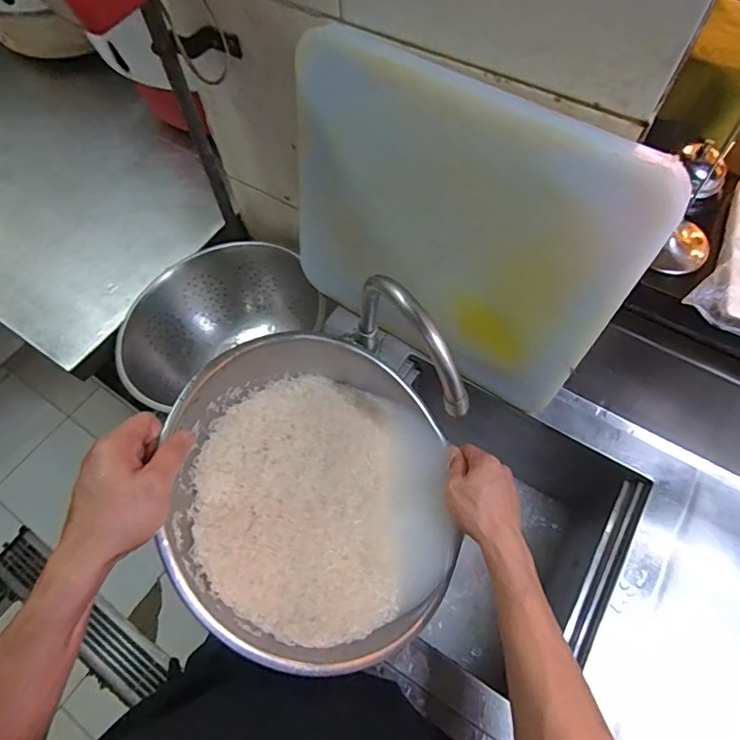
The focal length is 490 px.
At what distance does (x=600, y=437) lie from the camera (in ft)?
2.10

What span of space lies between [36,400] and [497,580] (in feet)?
5.78

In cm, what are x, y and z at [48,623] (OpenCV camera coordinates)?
(-20.6, 16.3, 31.6)

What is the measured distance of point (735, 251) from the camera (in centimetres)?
44.3

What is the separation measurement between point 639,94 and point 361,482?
42.8cm

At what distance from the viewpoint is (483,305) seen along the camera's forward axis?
1.834 ft

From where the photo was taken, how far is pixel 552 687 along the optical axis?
37.9cm

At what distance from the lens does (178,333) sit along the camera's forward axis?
2.830 feet

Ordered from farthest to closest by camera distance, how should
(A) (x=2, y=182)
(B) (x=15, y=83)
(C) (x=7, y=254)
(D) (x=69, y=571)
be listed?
1. (B) (x=15, y=83)
2. (A) (x=2, y=182)
3. (C) (x=7, y=254)
4. (D) (x=69, y=571)

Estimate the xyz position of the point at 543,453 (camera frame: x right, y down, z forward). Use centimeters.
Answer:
(28.2, 13.6, 80.0)

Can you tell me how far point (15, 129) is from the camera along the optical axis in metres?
1.07

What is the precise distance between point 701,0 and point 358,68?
27.9 cm

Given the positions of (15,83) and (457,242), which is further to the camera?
(15,83)

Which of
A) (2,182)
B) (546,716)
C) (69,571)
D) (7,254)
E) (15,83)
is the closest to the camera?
(69,571)

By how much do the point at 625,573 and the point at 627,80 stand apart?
0.50 metres

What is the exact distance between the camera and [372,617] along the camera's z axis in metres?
0.47

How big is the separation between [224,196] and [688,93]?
640 mm

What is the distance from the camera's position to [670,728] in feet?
1.63

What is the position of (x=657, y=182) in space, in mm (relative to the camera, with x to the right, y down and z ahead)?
(220, -144, 378)

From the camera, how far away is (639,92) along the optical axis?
1.246 ft

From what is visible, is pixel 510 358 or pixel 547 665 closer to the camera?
pixel 547 665

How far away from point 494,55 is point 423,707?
0.63 metres

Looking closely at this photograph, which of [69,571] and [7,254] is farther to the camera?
[7,254]
